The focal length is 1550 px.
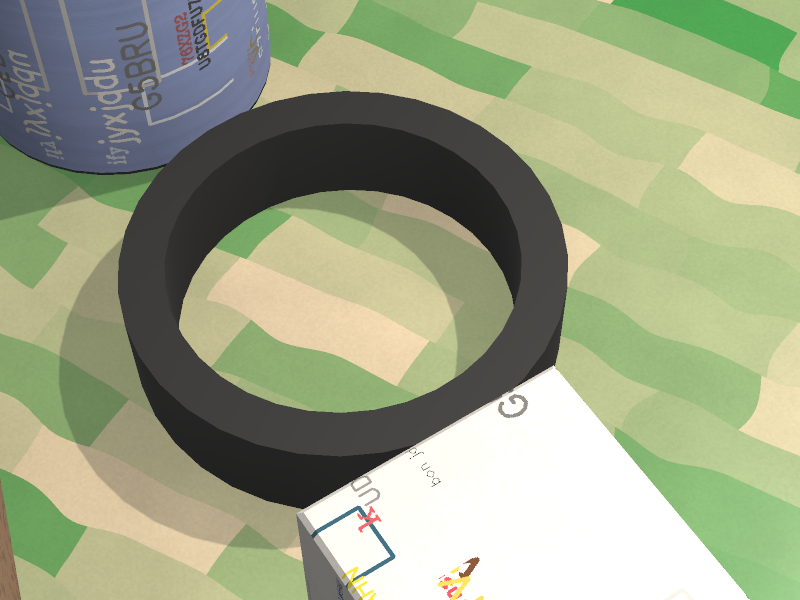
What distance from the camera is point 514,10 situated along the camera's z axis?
0.404 meters

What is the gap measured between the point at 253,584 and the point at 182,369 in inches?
1.80

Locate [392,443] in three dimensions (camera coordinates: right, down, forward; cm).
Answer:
(-0.1, 2.8, 30.3)

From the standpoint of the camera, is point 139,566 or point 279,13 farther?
point 279,13

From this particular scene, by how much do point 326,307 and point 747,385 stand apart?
0.095m

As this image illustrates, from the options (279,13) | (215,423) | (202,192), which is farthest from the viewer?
(279,13)

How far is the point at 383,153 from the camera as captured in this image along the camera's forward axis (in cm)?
35.8

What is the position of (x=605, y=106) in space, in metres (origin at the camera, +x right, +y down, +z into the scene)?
(0.051, -0.048, 0.385)

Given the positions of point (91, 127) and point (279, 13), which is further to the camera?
point (279, 13)

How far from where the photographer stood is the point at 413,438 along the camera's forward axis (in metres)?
0.304

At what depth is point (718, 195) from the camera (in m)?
0.368

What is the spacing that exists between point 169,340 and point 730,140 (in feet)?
0.490

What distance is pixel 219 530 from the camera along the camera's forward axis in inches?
12.58

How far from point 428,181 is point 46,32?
0.303ft

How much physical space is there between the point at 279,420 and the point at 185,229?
59 mm

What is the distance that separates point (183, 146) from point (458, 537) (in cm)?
18.1

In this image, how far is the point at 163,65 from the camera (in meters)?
0.344

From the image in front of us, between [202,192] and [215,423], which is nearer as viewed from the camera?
[215,423]

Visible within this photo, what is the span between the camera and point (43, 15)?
0.326m

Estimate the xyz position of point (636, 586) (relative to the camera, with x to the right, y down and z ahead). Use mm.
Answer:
(32, 38, 206)

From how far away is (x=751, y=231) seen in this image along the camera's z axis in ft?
1.189

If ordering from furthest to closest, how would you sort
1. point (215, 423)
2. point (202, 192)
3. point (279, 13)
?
point (279, 13) → point (202, 192) → point (215, 423)

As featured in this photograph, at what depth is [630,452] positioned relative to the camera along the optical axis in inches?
12.96
